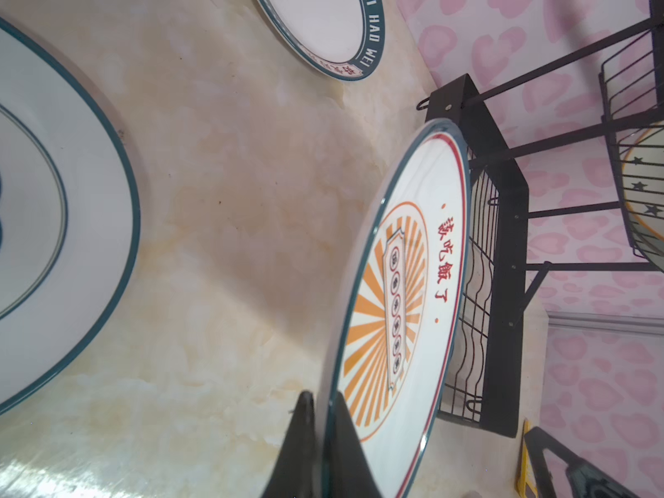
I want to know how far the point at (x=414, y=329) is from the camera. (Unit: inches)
7.6
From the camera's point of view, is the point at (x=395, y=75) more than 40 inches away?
no
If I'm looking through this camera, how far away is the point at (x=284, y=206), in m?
0.263
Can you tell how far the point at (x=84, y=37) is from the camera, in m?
0.172
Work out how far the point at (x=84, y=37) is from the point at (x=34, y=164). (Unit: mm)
87
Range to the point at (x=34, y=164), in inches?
5.9
